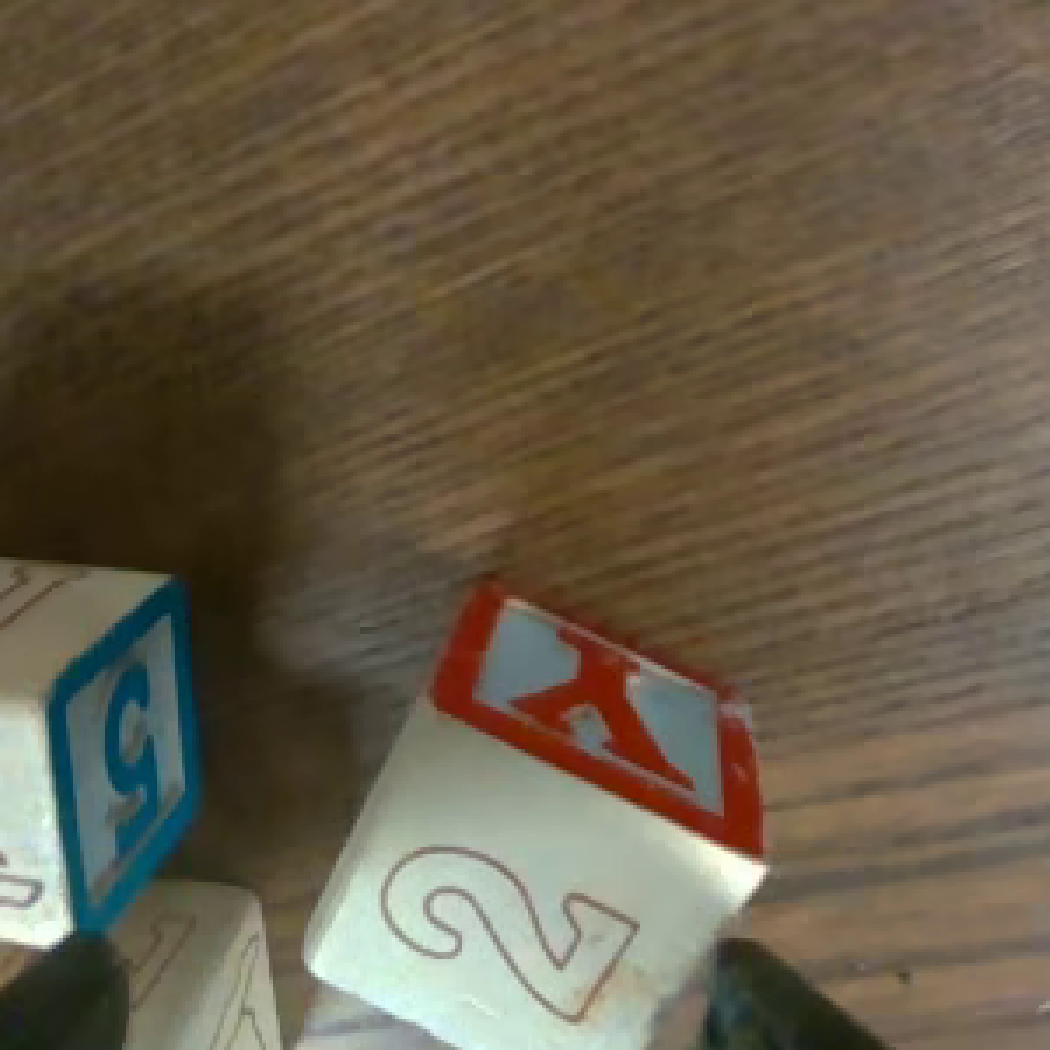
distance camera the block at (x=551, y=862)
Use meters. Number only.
0.092
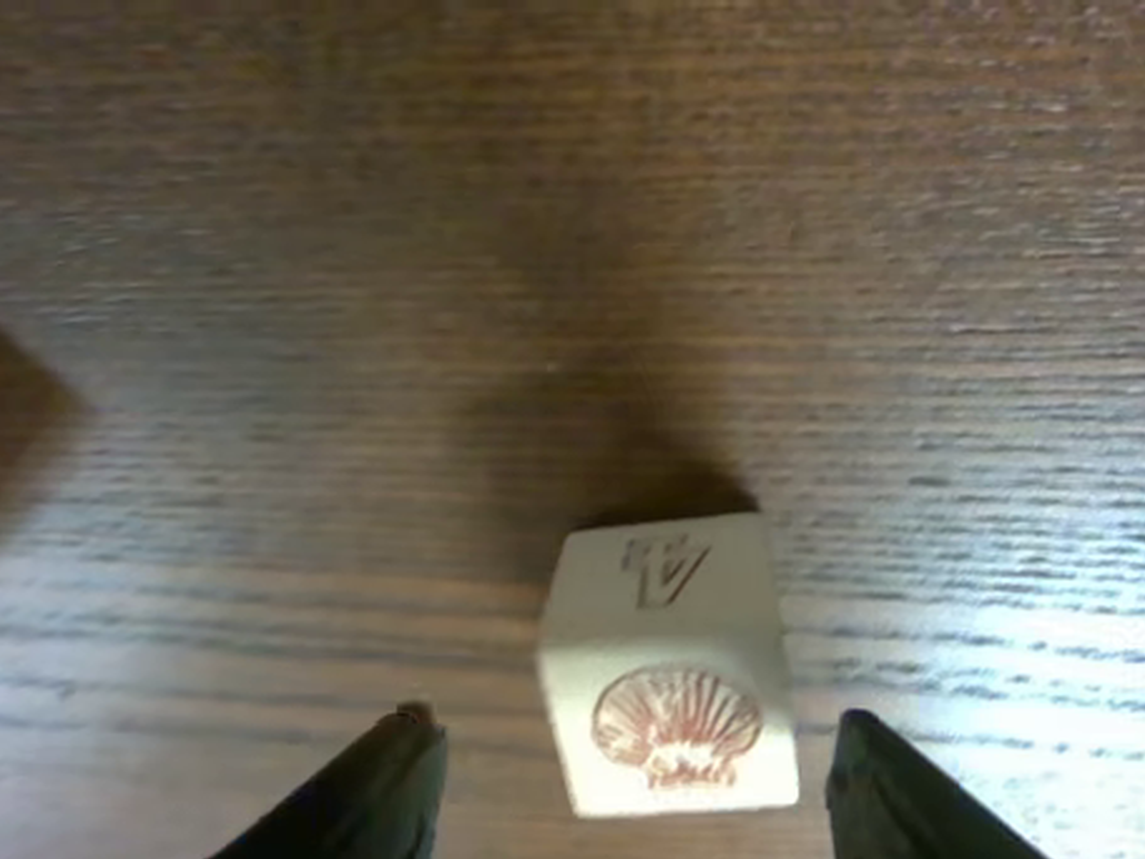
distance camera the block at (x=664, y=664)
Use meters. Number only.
0.098
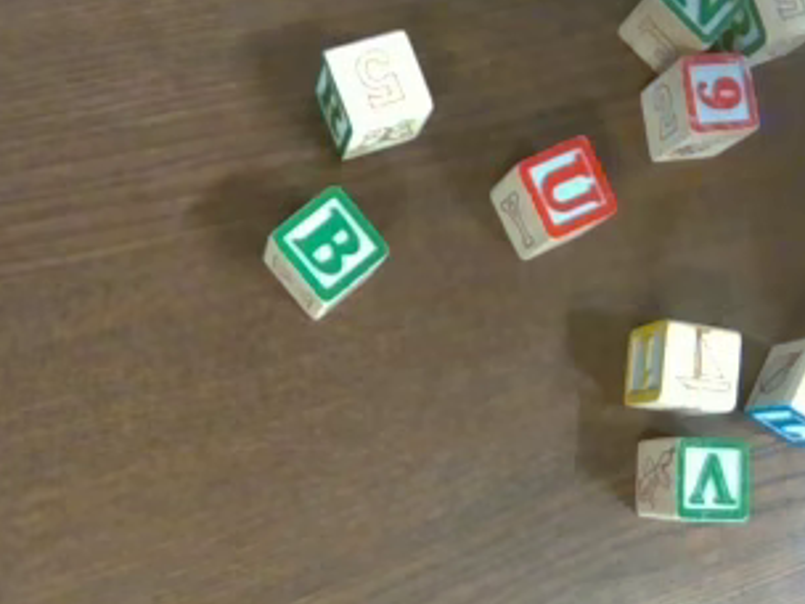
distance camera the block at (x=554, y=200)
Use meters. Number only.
0.305
